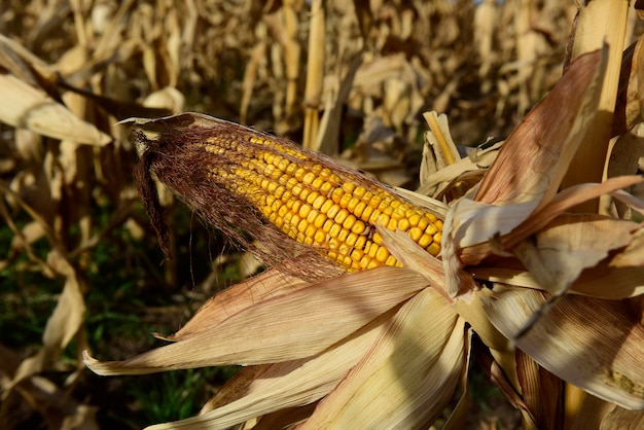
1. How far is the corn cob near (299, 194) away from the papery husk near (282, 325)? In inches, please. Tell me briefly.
About 3.2 inches, straight-line.
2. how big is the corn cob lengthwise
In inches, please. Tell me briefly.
Somewhere around 7.1 inches.
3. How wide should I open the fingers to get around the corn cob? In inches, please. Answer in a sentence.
It's about 1.9 inches across.
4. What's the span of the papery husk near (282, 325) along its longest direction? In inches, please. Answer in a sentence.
I'd put the papery husk near (282, 325) at 7.3 inches.
